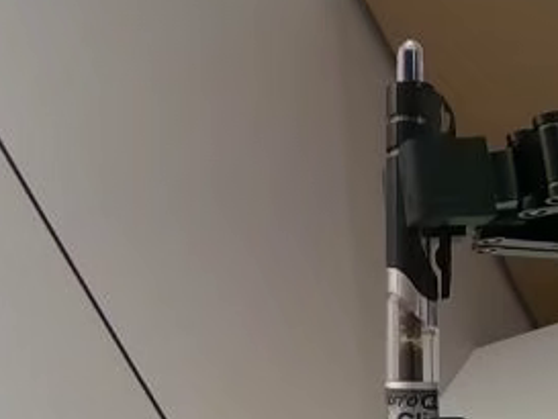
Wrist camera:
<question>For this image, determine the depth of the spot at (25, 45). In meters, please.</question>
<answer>~0.63m.</answer>
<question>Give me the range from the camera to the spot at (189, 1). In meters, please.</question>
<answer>~0.78m.</answer>
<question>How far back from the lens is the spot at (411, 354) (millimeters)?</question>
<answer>~175mm.</answer>
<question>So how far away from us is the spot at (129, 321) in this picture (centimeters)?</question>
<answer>~62cm.</answer>
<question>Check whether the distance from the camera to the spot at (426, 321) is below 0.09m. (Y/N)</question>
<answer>N.</answer>
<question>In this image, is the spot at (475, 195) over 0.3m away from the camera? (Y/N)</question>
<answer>N.</answer>
